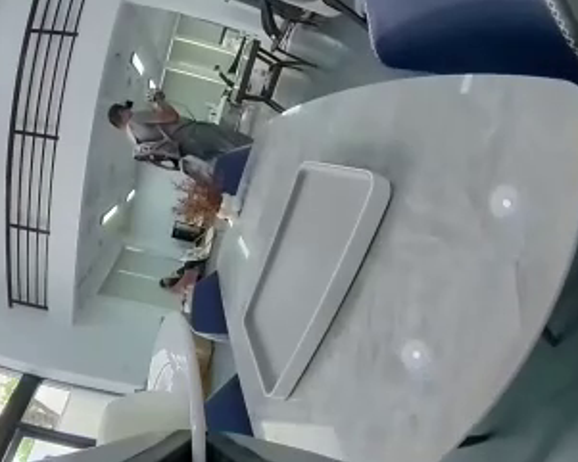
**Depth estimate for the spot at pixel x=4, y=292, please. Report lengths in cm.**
approx. 349.3 centimetres

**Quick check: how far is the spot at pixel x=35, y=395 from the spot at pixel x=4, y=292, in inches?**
approx. 85.6 inches

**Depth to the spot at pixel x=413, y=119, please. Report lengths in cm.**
approx. 38.7 centimetres

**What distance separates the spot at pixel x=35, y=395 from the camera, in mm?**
approx. 2660 millimetres

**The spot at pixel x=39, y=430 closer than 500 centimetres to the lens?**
yes

